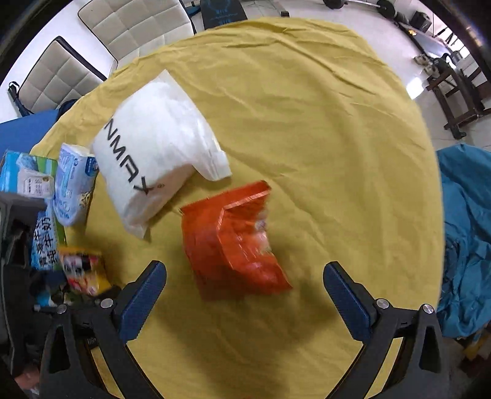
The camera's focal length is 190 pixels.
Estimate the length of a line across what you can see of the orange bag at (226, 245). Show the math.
True size ~ 5.9 cm
Opposite edges: (186, 254), (266, 237)
Size in the image = sqrt((266 - 186)**2 + (254 - 237)**2) = 82 px
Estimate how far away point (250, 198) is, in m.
0.129
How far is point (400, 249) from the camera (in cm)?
12.7
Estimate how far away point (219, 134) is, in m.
0.155
